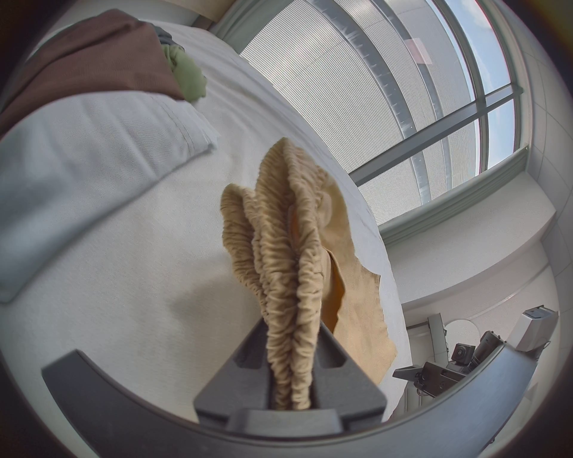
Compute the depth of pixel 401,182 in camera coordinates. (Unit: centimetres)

125.8

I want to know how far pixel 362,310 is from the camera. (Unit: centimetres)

26.8

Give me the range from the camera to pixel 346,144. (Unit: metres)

1.168

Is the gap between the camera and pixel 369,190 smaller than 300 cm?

Yep.

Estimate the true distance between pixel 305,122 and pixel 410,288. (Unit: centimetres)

196.5

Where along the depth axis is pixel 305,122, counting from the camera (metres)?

0.867

